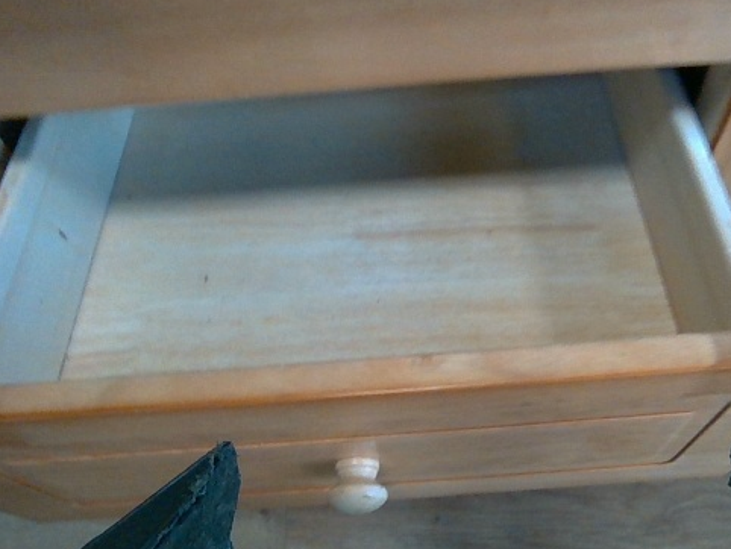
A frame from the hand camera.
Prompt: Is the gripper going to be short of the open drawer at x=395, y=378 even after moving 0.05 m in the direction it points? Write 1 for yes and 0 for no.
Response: 1

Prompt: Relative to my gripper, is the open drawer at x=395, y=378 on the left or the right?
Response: left

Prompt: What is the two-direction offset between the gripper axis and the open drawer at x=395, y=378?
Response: 0.018 m left and 0.047 m down

